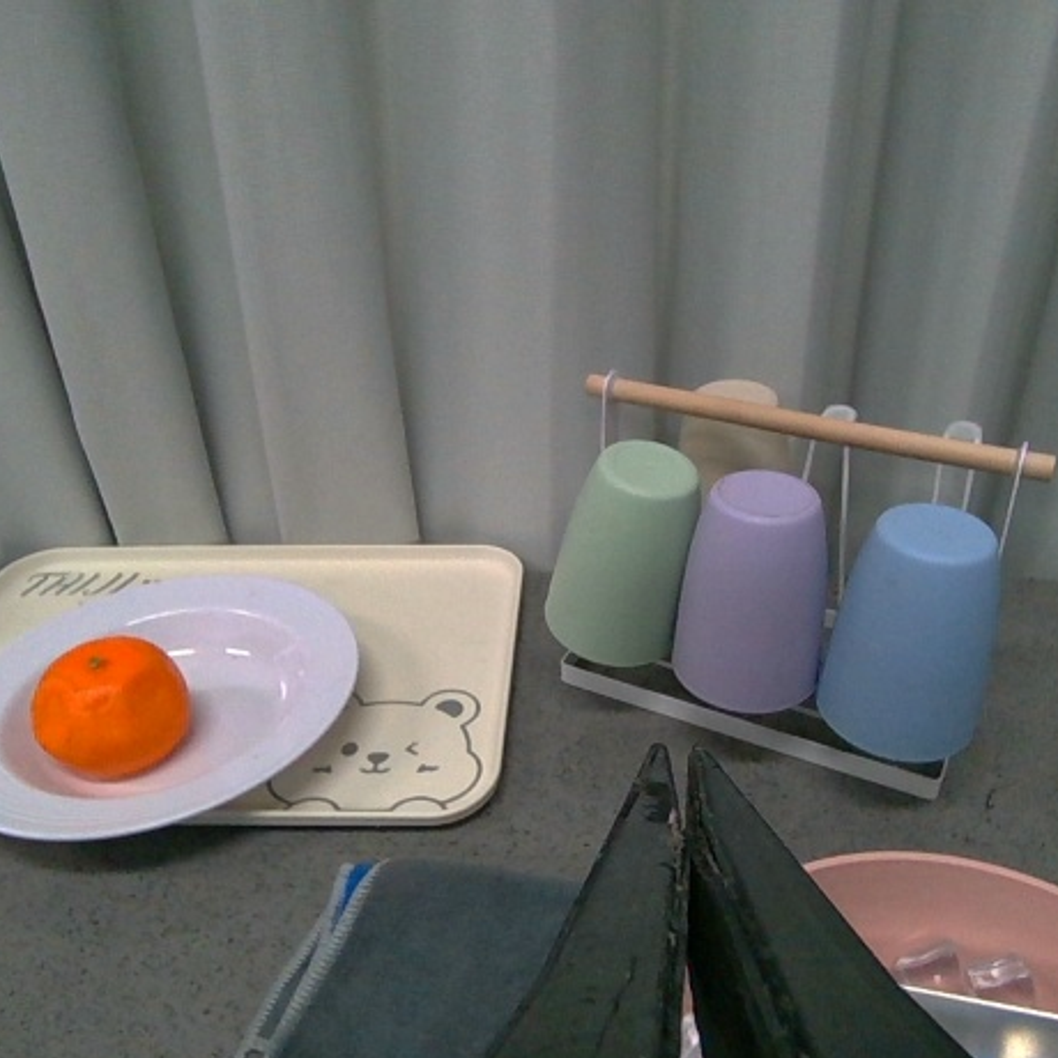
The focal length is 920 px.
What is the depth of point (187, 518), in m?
0.68
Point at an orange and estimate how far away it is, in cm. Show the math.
Pixel: (113, 702)
Edges: (87, 642), (131, 775)
Size in pixels = √((131 − 87)² + (775 − 642)²) = 140 px
True size ≈ 7.5 cm
Depth = focal length × true size ÷ size in pixels = 920 × 7.5 ÷ 140 = 49.3 cm
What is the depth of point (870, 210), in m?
0.59
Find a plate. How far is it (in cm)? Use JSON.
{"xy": [265, 670], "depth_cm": 57.5}
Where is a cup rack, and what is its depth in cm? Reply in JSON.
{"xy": [888, 438], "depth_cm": 46.5}
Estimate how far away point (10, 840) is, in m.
0.47
